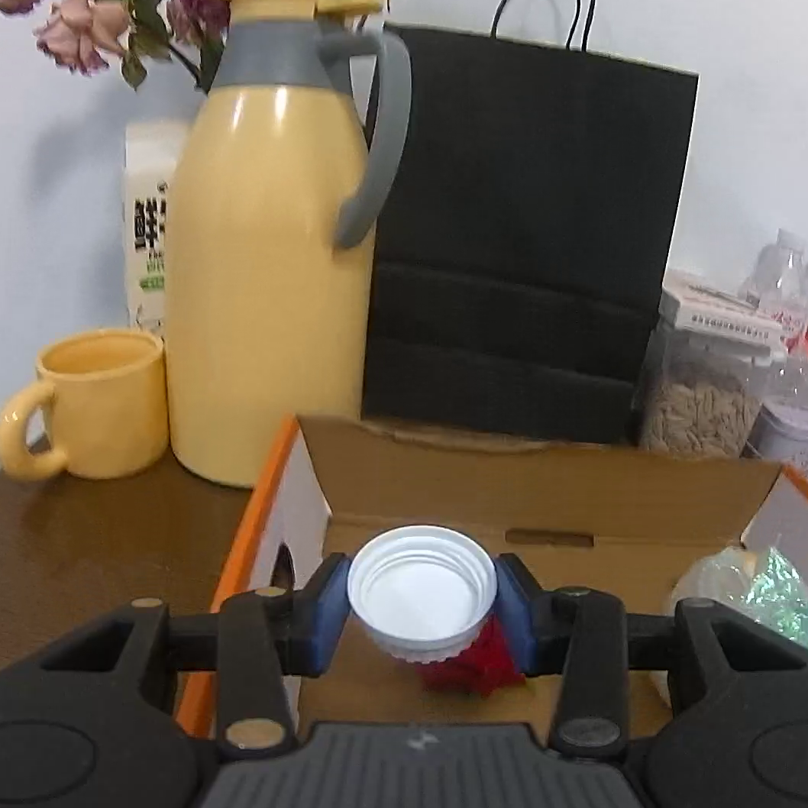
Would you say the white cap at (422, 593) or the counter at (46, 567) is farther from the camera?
The counter.
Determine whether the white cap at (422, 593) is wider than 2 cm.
Yes.
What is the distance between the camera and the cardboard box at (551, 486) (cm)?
About 33.6 cm.
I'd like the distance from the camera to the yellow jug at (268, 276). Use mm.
About 308 mm.
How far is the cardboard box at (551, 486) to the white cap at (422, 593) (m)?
About 0.213 m.
